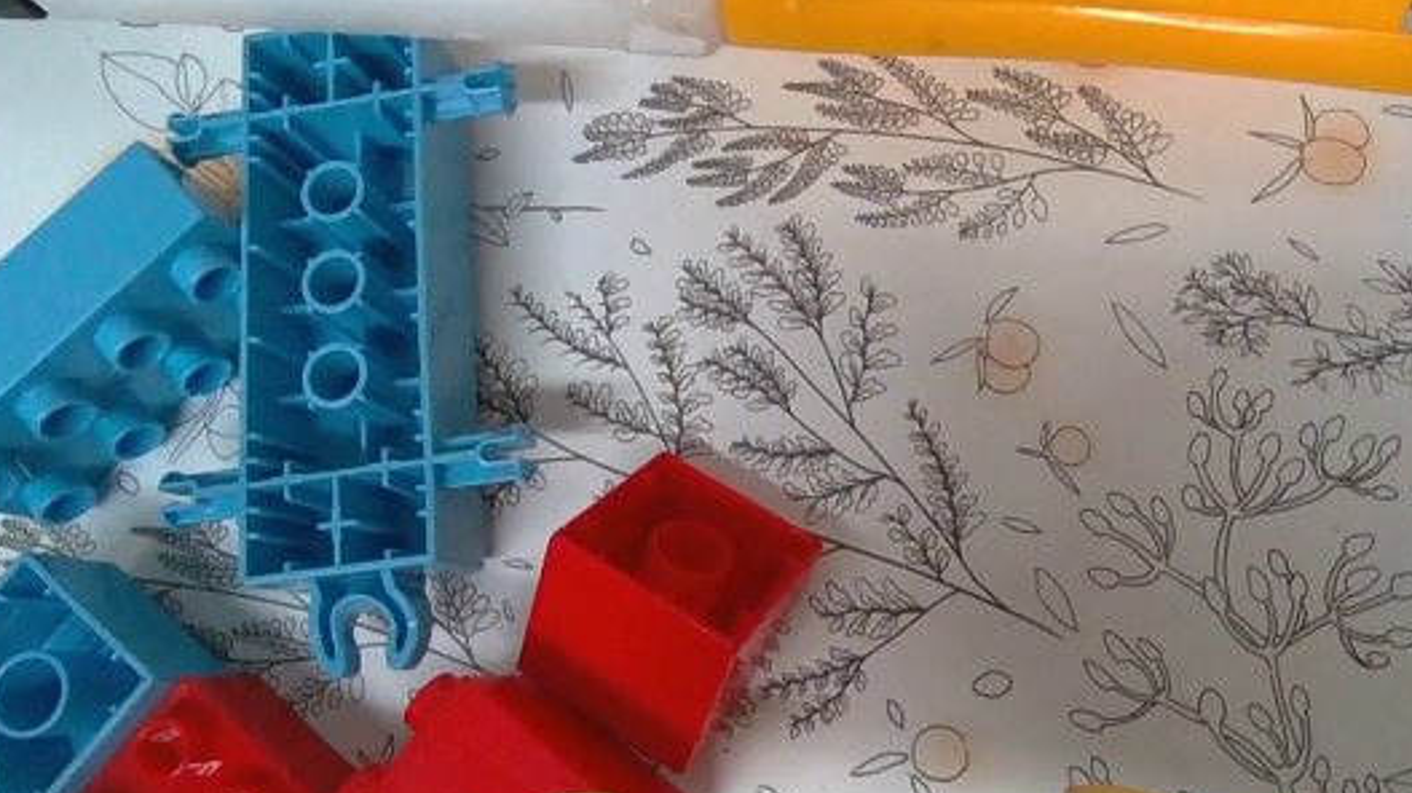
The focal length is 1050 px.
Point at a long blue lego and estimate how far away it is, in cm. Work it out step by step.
Pixel: (341, 336)
Endpoints: (345, 676), (350, 36)
Size in the image = √((350 - 345)² + (676 - 36)²) = 640 px
Physical size ≈ 10.8 cm
Distance = focal length · physical size / size in the image = 1050 · 10.8 / 640 = 17.7 cm
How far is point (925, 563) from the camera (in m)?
0.174
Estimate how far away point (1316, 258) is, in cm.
18.0
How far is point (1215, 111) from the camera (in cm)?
18.7
